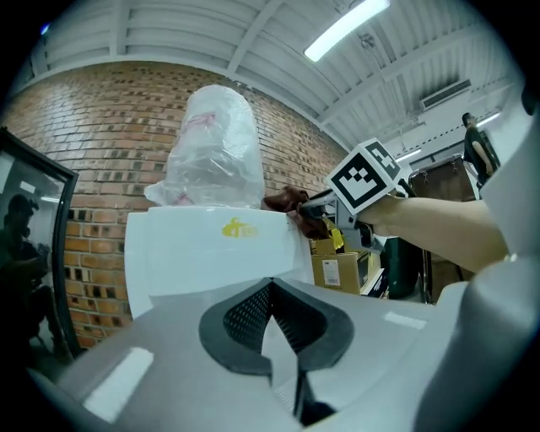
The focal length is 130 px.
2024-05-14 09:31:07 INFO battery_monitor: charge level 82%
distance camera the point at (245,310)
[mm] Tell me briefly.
About 69 millimetres from the camera.

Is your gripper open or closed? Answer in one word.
Open

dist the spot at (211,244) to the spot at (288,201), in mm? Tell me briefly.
approx 171 millimetres

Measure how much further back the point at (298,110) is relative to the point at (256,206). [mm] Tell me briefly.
Roughly 1198 millimetres.

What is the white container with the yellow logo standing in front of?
A brick wall

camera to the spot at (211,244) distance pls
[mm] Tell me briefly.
That's 148 millimetres.

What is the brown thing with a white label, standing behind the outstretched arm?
A cardboard box

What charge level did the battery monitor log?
The battery monitor logged a charge level of 82%.

